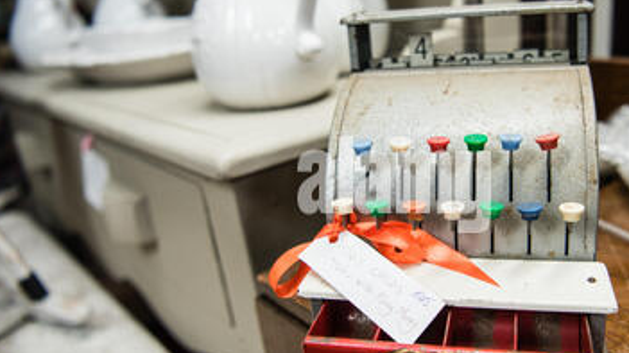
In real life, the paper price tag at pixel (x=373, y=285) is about 71 mm long.
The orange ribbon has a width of 15 mm.
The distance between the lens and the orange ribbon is 373 mm.
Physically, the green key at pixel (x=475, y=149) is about 33 mm in length.
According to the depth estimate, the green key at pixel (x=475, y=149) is 358 mm from the camera.
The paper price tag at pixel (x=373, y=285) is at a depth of 352 mm.
